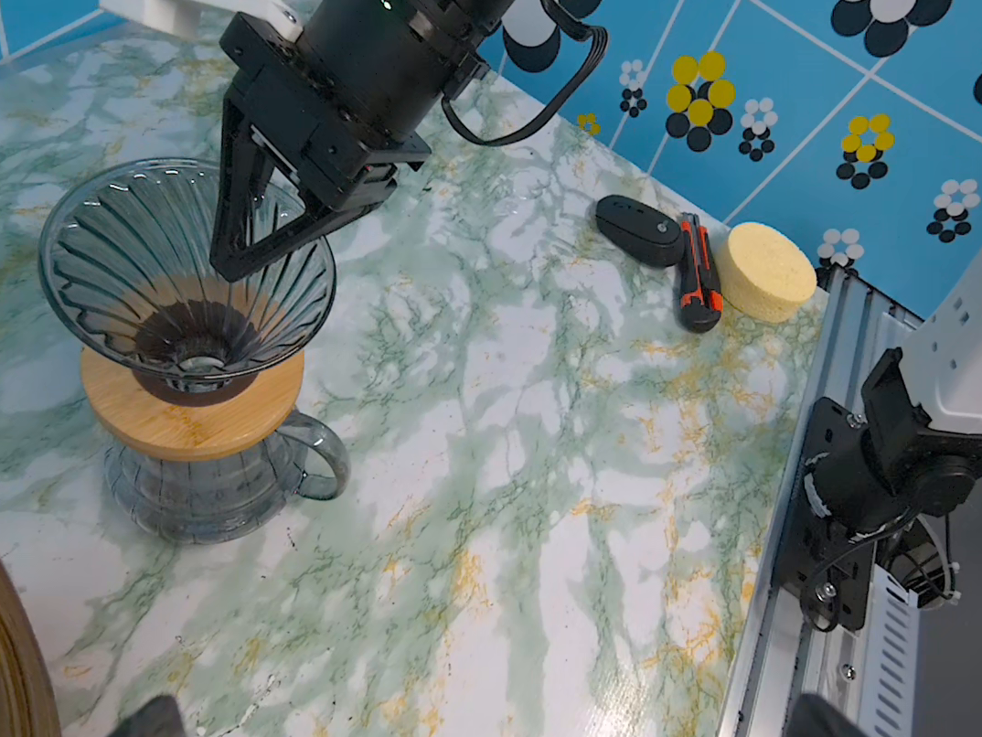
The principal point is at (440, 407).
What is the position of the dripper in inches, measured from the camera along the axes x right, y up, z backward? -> (-6.2, 1.8, -10.8)
